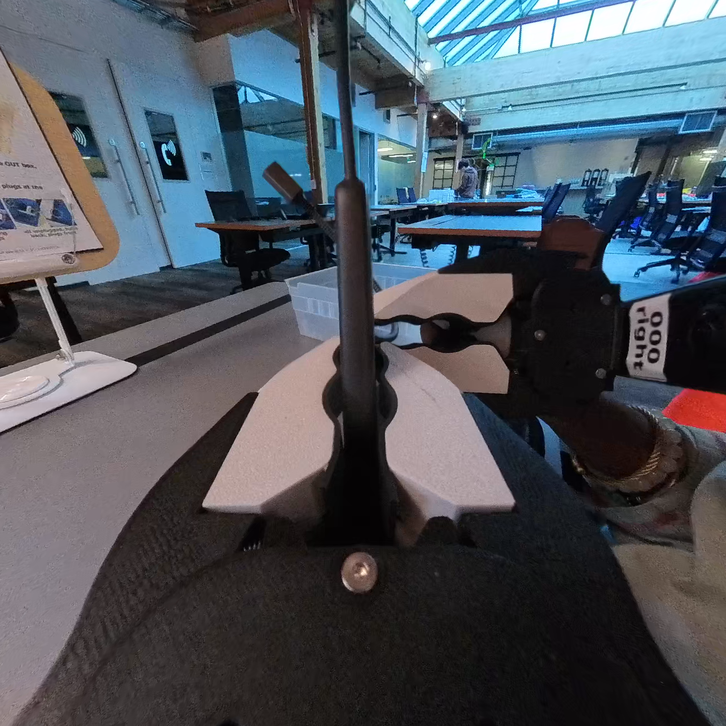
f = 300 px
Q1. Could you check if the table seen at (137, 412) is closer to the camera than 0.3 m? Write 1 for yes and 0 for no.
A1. 0

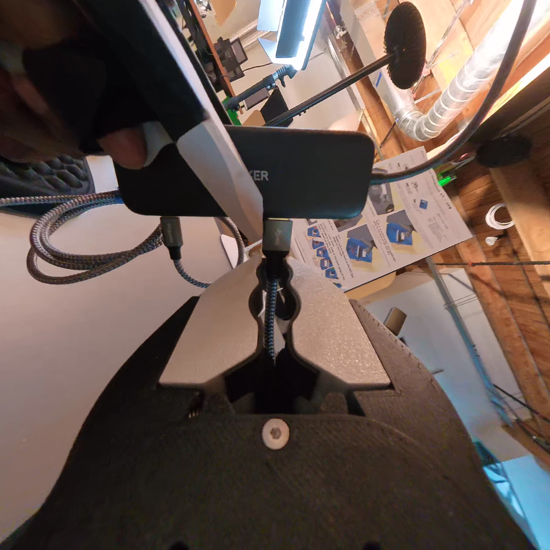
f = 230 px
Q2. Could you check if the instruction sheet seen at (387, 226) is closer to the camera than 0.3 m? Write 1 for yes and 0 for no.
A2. 0

